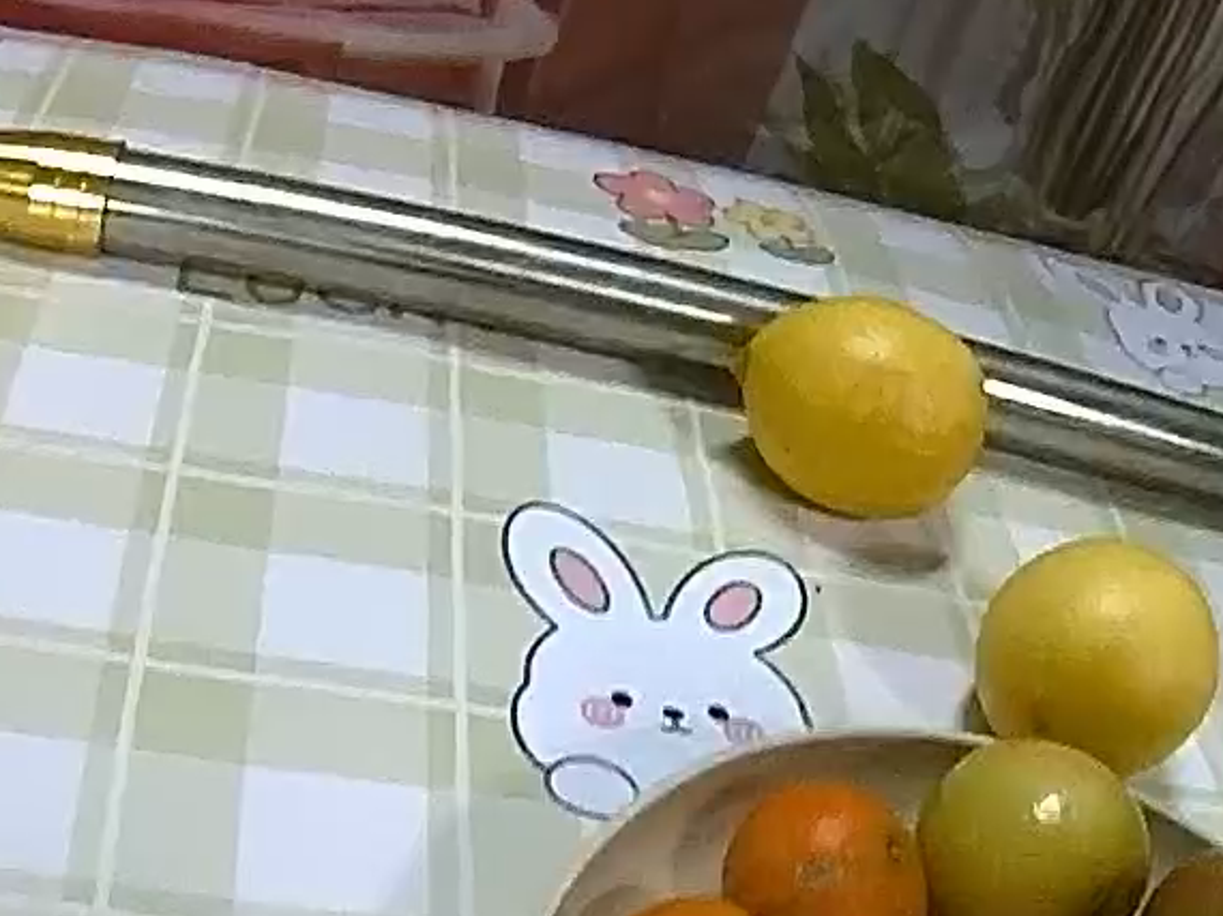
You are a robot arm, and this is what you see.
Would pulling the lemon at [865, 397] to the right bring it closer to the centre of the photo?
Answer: no
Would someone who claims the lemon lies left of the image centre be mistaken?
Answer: yes
